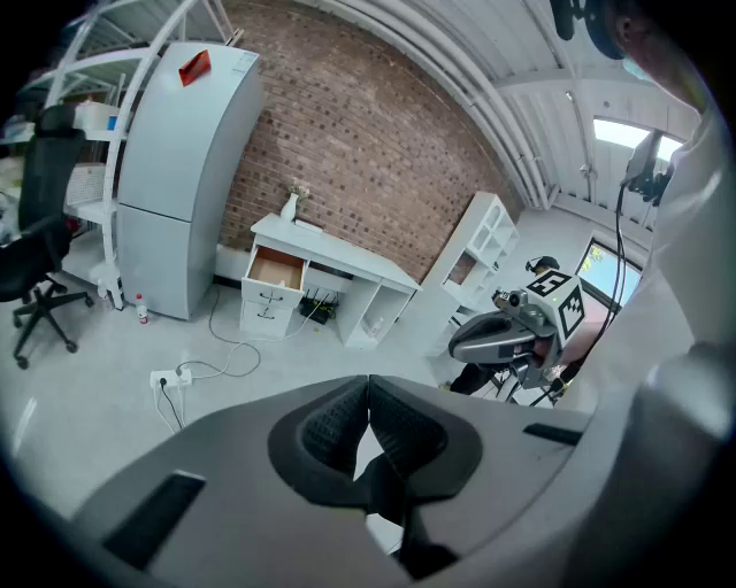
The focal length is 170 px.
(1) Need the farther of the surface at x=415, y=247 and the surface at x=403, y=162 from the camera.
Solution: the surface at x=415, y=247
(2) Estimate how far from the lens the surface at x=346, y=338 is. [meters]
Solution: about 1.59 metres
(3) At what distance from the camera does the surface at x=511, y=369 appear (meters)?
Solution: about 0.21 metres
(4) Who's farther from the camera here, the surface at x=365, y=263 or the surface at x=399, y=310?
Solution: the surface at x=399, y=310
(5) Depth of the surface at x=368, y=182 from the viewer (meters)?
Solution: about 1.46 metres
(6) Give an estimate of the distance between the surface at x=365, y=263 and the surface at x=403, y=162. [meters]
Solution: about 1.11 metres
